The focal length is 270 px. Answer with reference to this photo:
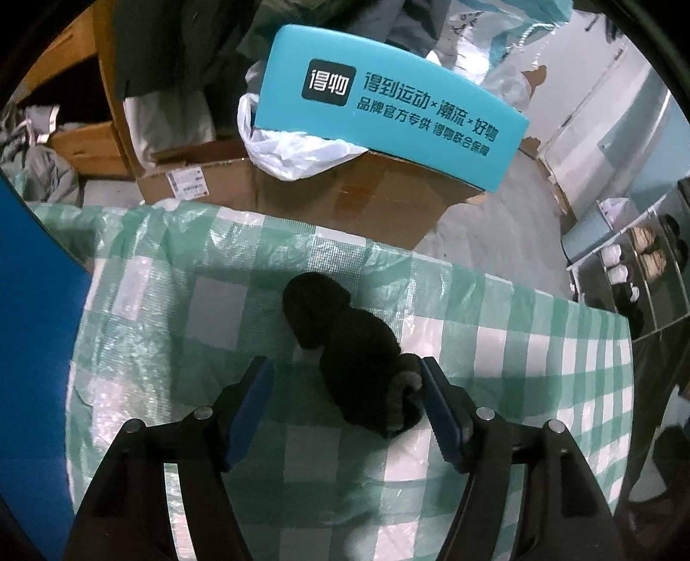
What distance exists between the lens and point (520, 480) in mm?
140

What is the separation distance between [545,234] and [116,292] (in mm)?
1313

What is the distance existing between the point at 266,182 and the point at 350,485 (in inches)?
16.22

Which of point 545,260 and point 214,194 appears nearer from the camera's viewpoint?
point 214,194

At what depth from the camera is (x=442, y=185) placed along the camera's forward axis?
1.178 feet

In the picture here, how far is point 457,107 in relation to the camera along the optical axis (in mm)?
240

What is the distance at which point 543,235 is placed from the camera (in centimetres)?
88.3

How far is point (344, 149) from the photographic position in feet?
0.907

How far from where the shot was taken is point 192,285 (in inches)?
4.89

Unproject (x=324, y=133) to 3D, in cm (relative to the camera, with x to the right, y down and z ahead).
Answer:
(-2.2, -18.2, 26.9)

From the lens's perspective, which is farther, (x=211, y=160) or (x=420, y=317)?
(x=211, y=160)

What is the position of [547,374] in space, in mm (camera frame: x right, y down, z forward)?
(178, 74, 172)

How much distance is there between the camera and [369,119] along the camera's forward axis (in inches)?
10.15

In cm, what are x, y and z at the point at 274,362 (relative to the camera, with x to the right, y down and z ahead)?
(-3.6, 3.7, 13.1)

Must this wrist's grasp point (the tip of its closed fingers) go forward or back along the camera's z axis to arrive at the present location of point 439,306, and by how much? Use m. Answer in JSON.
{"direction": "forward", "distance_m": 0.028}

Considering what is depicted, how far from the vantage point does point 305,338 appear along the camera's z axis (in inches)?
5.25

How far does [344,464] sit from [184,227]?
0.160 m

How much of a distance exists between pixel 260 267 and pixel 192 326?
0.160 feet

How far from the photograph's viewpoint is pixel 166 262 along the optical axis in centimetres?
12.1

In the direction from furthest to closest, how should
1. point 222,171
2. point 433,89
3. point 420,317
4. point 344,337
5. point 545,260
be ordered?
point 545,260
point 222,171
point 433,89
point 420,317
point 344,337

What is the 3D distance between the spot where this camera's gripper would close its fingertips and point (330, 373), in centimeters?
1.0

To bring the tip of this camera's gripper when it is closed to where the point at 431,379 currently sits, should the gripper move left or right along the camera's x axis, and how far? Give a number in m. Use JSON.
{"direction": "right", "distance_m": 0.035}

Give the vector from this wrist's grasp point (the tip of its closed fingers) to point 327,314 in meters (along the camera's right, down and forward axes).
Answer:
(-0.008, -0.023, -0.003)

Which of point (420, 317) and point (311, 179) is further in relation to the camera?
point (311, 179)

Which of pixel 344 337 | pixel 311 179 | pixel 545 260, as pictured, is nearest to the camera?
pixel 344 337

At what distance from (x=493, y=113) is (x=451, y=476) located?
386mm

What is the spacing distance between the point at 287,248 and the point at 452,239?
0.676 metres
